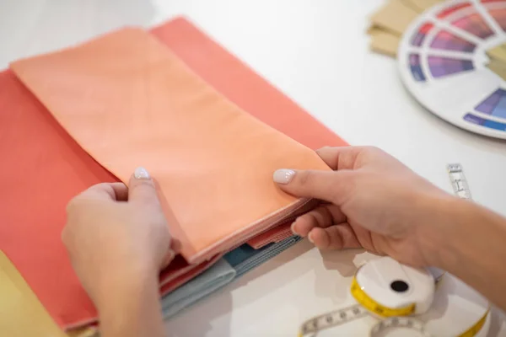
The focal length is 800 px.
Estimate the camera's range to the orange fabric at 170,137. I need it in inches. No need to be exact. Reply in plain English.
The camera sees the orange fabric at 170,137 at a depth of 24 in.
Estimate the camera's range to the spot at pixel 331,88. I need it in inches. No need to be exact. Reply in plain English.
The spot at pixel 331,88 lies at roughly 28 in from the camera.
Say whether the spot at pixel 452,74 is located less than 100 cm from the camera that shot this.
yes
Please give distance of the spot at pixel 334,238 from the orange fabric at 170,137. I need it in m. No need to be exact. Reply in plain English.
The spot at pixel 334,238 and the orange fabric at 170,137 are 0.15 m apart.
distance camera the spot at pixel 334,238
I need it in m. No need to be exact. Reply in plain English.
In camera coordinates, the spot at pixel 334,238 has a depth of 0.56 m.
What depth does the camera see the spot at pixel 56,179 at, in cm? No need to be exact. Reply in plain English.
In this image, the depth of the spot at pixel 56,179 is roughly 60 cm.
